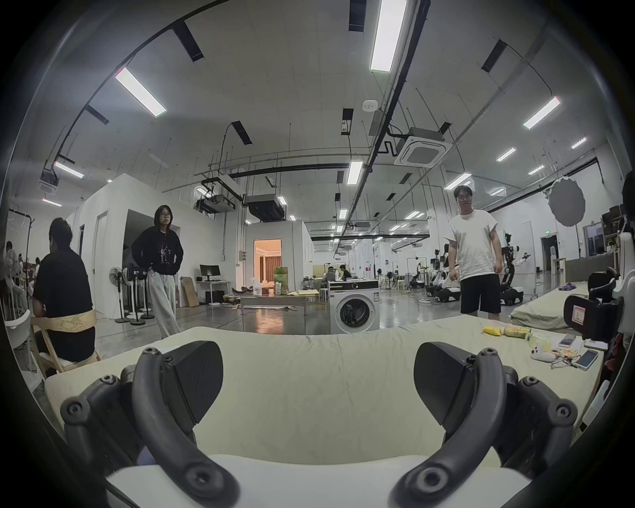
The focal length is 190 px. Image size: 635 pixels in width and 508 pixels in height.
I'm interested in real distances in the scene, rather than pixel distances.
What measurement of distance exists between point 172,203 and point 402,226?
952.7cm

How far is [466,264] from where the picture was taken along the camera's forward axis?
1.474 metres

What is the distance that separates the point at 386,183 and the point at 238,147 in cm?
676.6

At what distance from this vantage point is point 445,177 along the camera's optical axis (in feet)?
21.307

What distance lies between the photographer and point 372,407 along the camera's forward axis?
0.383 meters

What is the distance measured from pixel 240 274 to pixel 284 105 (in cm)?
581.0

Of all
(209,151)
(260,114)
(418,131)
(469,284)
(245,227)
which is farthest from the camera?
(245,227)

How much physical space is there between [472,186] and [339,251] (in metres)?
7.763

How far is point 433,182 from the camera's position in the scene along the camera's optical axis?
21.538ft

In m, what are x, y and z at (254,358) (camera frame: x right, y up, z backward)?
(-0.279, -0.459, -0.717)

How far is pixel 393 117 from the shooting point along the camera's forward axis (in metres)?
4.270

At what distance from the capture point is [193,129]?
161.10 inches

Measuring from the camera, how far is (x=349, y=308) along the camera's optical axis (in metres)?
2.168

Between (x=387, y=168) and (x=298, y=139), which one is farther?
(x=387, y=168)

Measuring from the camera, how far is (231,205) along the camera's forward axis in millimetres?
6141

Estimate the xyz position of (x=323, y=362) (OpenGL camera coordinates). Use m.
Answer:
(0.023, -0.451, -0.698)

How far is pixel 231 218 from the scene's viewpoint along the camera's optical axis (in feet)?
21.584

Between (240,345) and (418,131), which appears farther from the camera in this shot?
(418,131)

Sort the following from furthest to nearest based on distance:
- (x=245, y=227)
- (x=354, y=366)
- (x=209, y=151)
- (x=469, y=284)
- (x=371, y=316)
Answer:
1. (x=245, y=227)
2. (x=209, y=151)
3. (x=371, y=316)
4. (x=469, y=284)
5. (x=354, y=366)

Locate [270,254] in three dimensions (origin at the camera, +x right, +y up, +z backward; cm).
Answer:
(-191.6, -1.6, -744.6)

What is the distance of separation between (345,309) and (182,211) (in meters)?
5.432

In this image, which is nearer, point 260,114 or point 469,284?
point 469,284

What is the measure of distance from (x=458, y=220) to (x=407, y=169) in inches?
274.67
